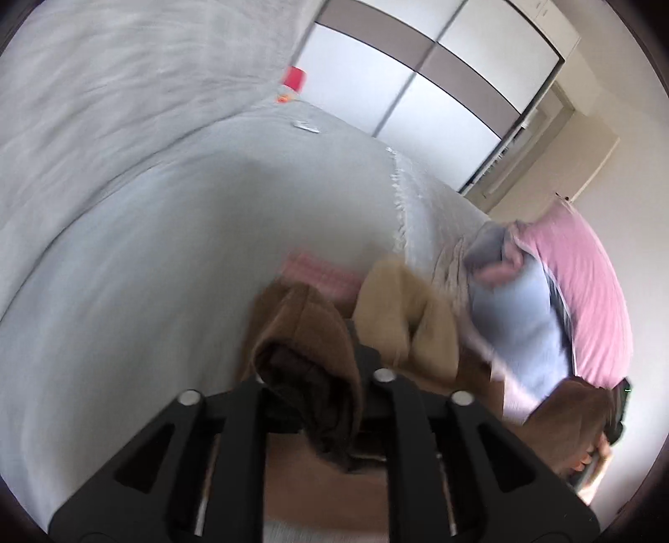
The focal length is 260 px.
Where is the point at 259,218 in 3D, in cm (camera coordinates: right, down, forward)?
(-12.7, -8.9, 47.4)

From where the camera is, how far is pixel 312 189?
24.22 inches

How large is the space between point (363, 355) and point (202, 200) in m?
0.44

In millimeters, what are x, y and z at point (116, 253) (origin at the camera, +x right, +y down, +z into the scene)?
(-311, -16, 287)

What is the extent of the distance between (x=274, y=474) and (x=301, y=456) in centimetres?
4.2

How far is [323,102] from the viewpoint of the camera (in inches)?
62.74

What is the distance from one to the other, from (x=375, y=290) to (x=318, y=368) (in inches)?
14.38

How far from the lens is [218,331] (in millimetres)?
316

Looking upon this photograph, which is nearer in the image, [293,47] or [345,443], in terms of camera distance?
[345,443]

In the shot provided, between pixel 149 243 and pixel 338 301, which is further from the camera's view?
pixel 338 301

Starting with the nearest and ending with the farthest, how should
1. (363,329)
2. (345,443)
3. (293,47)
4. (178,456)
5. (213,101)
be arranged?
(178,456) < (345,443) < (363,329) < (213,101) < (293,47)

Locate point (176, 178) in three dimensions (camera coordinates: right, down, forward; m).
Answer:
(-0.291, -0.168, 0.421)

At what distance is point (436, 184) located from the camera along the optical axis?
1.14 metres

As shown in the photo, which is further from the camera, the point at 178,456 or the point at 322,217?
the point at 322,217

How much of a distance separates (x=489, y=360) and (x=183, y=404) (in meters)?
0.63

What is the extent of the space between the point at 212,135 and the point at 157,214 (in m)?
0.31

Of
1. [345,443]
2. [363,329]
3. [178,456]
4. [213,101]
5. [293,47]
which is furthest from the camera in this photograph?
[293,47]

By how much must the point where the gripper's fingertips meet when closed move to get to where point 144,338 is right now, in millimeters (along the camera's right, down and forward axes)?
(-228, 58, 125)

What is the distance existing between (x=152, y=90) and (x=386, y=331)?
58.7 centimetres

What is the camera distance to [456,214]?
1023 mm

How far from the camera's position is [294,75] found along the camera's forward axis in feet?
4.42

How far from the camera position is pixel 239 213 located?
45.6 centimetres

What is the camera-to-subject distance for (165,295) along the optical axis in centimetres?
30.3

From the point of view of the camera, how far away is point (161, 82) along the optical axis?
0.989 ft

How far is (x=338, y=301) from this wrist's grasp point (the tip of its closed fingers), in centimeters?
31.2

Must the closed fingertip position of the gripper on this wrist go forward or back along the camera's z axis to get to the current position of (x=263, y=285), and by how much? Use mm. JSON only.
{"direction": "forward", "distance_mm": 264}

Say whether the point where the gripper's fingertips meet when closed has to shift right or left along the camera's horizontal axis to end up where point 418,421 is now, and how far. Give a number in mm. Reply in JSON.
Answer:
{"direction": "right", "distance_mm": 26}
